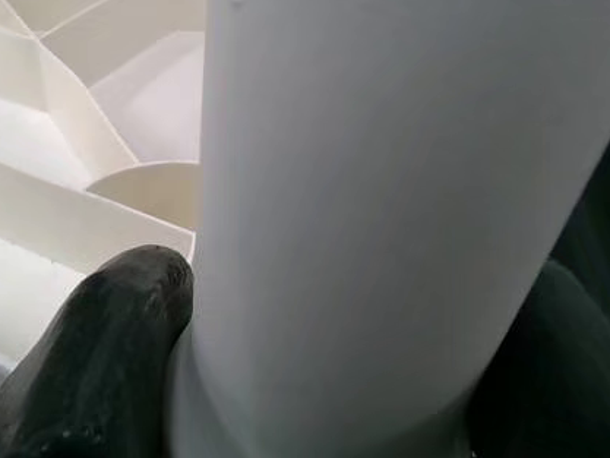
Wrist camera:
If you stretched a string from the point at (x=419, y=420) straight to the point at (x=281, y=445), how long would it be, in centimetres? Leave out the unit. 1.5
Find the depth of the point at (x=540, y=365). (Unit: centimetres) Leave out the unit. 6.6
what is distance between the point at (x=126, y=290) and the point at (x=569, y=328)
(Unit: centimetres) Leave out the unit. 5.0
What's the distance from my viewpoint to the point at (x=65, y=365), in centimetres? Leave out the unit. 6.0
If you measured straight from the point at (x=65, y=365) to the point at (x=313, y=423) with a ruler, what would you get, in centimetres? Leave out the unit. 2.6
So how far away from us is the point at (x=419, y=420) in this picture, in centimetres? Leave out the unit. 6.5
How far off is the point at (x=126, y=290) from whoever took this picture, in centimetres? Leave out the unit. 7.1
